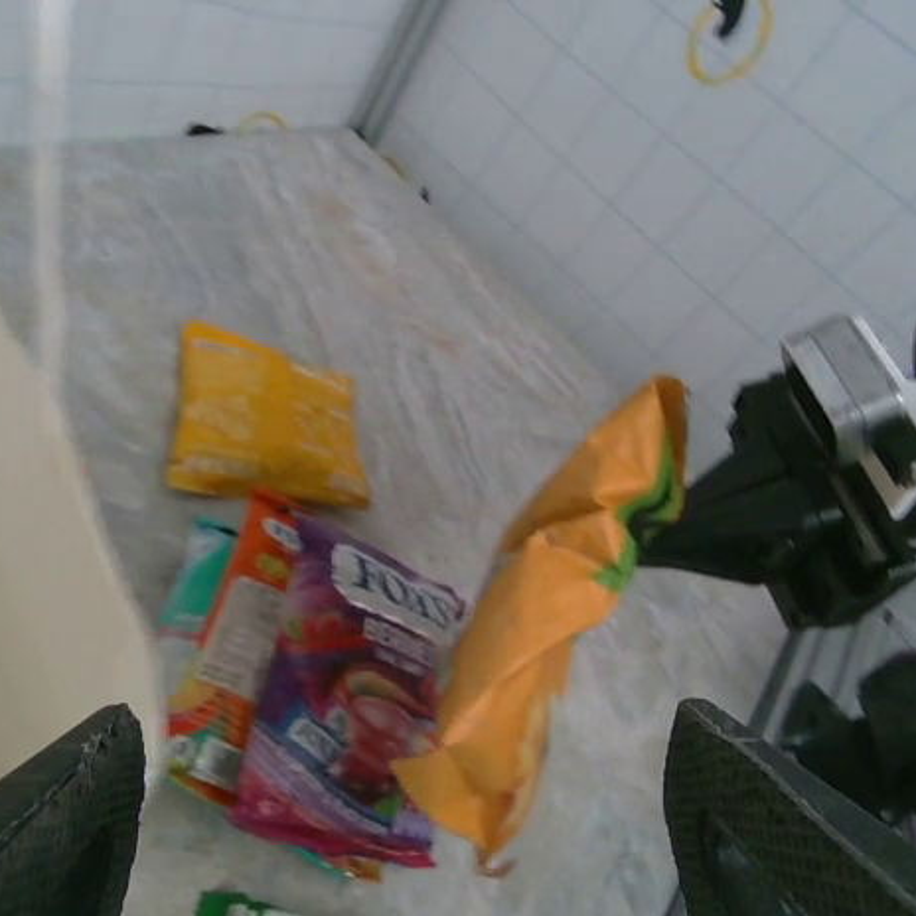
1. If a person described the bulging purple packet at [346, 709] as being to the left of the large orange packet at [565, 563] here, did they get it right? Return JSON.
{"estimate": "yes"}
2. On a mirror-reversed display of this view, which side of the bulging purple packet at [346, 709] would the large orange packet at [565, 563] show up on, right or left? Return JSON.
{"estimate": "left"}
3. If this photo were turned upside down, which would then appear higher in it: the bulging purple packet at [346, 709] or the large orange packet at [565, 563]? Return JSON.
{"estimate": "the bulging purple packet"}
